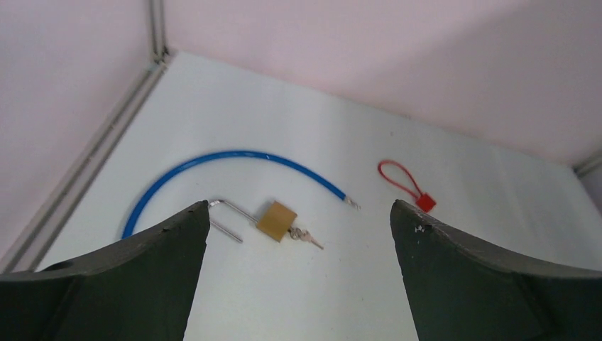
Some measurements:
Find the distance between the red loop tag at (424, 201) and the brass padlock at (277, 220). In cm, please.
29.8 centimeters.
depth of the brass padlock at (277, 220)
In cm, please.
48.4 centimeters.
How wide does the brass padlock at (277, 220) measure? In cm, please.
4.5 centimeters.
